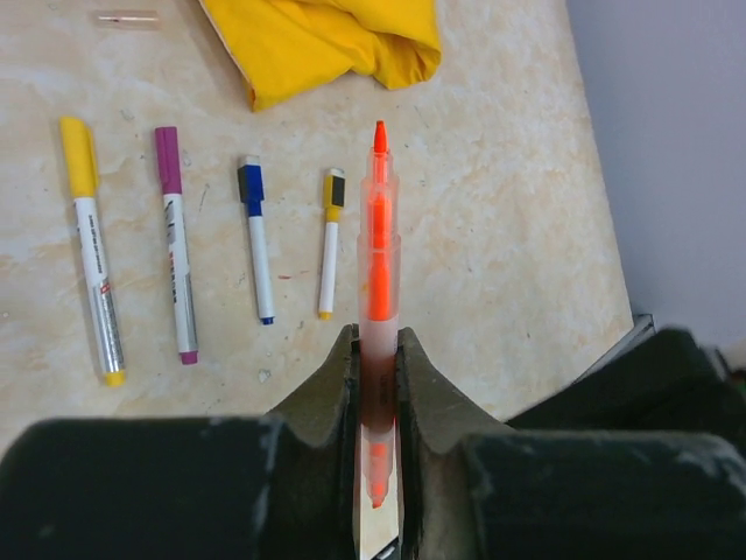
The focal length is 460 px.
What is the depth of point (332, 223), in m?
0.337
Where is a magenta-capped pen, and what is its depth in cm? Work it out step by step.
Pixel: (167, 142)
Edges: (165, 128), (190, 364)
Apparent size = √((190 - 165)² + (364 - 128)²) = 237 px
True size ≈ 13.8 cm
Distance from the camera = focal length · true size / apparent size = 460 · 13.8 / 237 = 26.8 cm
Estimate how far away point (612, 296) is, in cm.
65.4
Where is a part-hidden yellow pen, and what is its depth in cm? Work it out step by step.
Pixel: (76, 134)
Edges: (74, 117), (117, 386)
Apparent size = √((117 - 74)² + (386 - 117)²) = 272 px
True size ≈ 14.1 cm
Distance from the camera = focal length · true size / apparent size = 460 · 14.1 / 272 = 23.8 cm
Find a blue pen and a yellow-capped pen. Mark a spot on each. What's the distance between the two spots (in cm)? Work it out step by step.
Blue pen: pixel (250, 172), depth ≈ 29.2 cm
Yellow-capped pen: pixel (335, 175), depth ≈ 33.8 cm
Offset across the image ≈ 5.1 cm
Depth offset = 33.8 - 29.2 = 4.6 cm
Total distance = √(offset across the image² + depth offset²) = √(5.1² + 4.6²) = 6.9 cm
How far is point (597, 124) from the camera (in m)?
0.671
